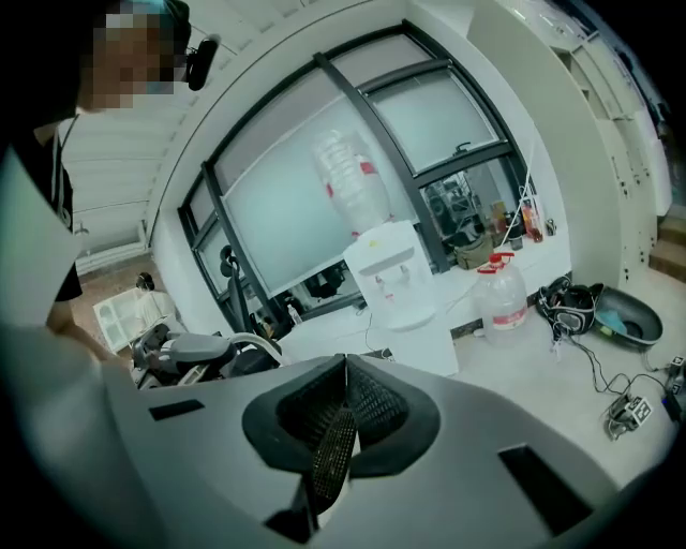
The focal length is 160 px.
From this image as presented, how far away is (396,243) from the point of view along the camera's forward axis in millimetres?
602

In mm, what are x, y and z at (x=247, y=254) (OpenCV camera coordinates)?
(-1088, -220, 1605)

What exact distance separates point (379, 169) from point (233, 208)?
5.128 feet

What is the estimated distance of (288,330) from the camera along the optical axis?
153.9 centimetres

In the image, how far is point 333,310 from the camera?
1488mm

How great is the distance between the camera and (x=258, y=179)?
1338 mm

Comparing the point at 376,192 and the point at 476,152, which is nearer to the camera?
the point at 376,192

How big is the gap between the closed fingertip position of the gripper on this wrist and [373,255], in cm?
56.1

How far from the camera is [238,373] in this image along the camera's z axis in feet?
2.459

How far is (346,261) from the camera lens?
681mm

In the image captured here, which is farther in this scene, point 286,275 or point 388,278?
point 286,275

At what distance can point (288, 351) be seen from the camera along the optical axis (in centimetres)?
139.5

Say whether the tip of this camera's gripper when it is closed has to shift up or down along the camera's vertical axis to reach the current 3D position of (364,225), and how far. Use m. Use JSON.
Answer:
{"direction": "up", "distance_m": 0.270}

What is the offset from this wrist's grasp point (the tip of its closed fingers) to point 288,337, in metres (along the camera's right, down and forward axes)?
(-0.521, 0.520, 1.277)

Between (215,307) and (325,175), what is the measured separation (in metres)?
2.276

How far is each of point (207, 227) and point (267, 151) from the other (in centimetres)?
116.7

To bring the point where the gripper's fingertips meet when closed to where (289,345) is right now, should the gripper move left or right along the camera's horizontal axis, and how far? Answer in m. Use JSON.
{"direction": "left", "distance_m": 0.510}

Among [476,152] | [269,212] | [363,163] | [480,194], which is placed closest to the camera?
[363,163]

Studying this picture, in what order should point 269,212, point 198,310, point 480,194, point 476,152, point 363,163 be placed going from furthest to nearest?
point 198,310
point 269,212
point 480,194
point 476,152
point 363,163

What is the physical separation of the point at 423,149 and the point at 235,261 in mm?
1600

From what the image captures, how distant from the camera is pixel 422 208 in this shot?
41.40 inches

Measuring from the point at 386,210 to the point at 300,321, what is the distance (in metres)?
1.344

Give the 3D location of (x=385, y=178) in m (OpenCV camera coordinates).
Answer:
(0.294, -0.730, 1.106)

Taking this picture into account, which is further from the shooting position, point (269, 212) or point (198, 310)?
point (198, 310)

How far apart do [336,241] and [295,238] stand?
392mm

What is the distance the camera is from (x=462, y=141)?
2.821 feet

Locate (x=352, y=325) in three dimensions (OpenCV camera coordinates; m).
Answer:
(0.041, 0.366, 1.136)
